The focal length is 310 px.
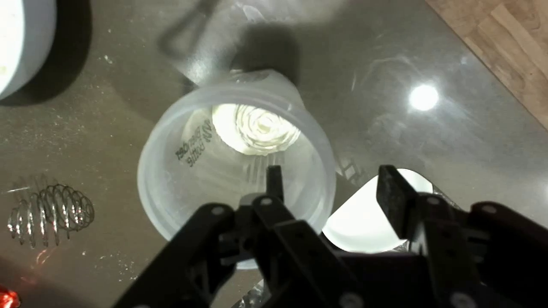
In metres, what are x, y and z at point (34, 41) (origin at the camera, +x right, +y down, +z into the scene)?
(-0.147, -0.069, 0.191)

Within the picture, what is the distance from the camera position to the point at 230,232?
113 millimetres

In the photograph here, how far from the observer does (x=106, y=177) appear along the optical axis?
30.0cm

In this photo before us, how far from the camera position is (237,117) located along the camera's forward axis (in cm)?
24.1

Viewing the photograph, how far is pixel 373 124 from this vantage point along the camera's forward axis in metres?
0.268

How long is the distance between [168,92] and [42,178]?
0.159 meters

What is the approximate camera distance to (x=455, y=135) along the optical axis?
0.269m

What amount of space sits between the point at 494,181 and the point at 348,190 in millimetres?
131

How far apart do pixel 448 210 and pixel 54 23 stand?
0.832 feet

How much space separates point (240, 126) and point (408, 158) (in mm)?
152

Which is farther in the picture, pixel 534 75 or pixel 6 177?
pixel 534 75

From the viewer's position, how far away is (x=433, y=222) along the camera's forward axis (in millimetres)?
103

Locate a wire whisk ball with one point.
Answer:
[51,211]

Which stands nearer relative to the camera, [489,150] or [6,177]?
[489,150]

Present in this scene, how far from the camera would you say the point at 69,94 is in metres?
0.266

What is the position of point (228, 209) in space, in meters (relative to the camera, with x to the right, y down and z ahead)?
(-0.018, 0.020, 0.118)

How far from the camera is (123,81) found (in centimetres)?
26.0

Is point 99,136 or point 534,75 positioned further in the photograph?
point 534,75
